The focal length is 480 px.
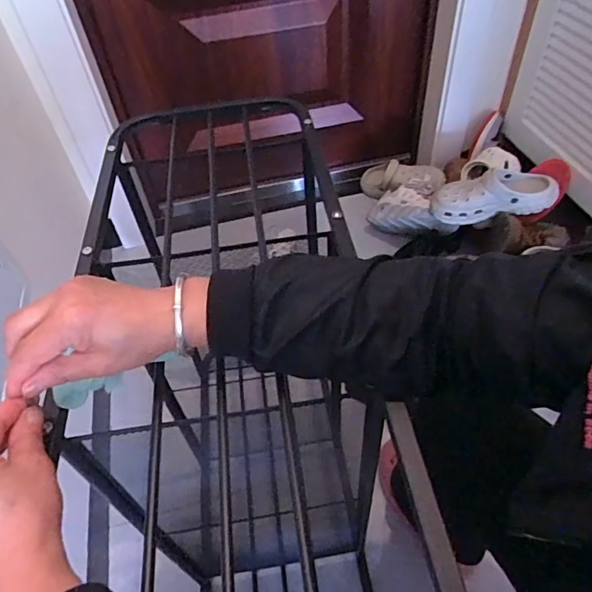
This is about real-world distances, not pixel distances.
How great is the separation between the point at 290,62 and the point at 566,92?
2.175 feet

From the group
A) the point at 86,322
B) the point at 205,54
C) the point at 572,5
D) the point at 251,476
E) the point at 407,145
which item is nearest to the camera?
the point at 86,322

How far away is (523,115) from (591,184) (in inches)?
10.88

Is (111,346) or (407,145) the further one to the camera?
(407,145)

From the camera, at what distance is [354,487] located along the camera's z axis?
33.38 inches

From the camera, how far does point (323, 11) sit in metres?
1.155

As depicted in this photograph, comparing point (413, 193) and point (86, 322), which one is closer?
point (86, 322)

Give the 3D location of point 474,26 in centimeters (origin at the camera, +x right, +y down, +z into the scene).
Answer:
(46.6, -70.5, 124.1)

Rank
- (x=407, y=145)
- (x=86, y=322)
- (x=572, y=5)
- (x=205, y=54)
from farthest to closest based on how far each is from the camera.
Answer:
(x=407, y=145), (x=205, y=54), (x=572, y=5), (x=86, y=322)

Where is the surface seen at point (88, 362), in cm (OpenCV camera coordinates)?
(-14.5, 4.6, 33.1)

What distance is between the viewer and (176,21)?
1.107 meters

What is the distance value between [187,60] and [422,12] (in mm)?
613

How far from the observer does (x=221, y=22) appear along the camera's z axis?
112.4 centimetres

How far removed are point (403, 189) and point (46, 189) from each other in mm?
820

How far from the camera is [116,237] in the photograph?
1342 millimetres

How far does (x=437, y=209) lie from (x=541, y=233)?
245 mm

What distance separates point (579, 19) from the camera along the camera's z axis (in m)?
1.008

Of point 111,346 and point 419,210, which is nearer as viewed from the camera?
point 111,346

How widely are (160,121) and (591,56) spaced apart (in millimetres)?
925

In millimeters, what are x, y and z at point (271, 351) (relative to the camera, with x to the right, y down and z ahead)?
(-18, 40, 339)

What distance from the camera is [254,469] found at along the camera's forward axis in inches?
33.64

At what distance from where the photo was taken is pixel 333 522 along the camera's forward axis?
2.700ft

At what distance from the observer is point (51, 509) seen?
0.288m
